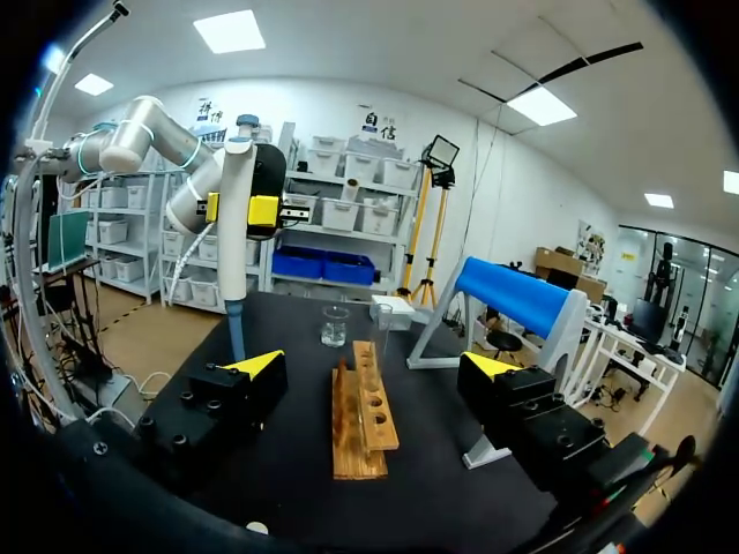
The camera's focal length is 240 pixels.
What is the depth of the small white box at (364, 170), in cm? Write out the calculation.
Actual size ≈ 24.0 cm
Endpoints: (346, 167), (375, 172)
Size in pixels = sqrt((375 - 346)^2 + (172 - 167)^2) = 29 px
Distance from the camera = focal length * actual size / size in pixels = 240 * 24.0 / 29 = 198.6 cm
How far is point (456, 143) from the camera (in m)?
2.45
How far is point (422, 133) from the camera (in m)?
2.36
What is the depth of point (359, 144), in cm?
228.2
